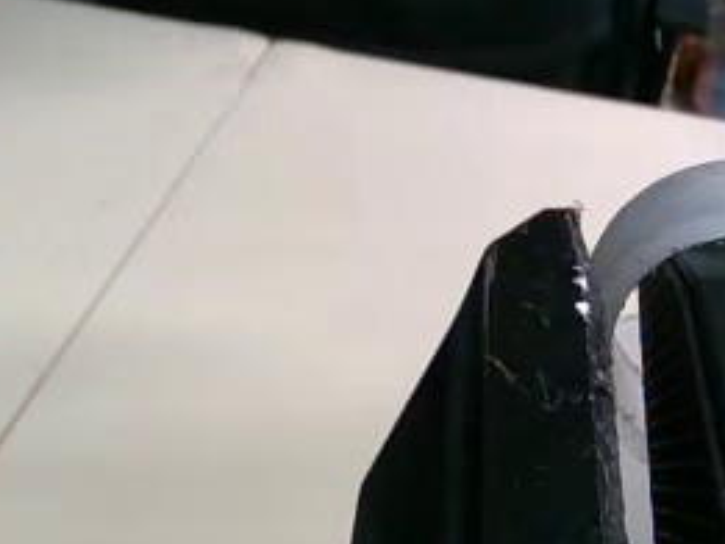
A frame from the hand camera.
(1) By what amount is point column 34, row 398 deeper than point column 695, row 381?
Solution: 15.3 inches
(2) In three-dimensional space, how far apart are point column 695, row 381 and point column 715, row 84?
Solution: 71.2 inches
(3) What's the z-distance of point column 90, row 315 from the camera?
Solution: 19.9 inches
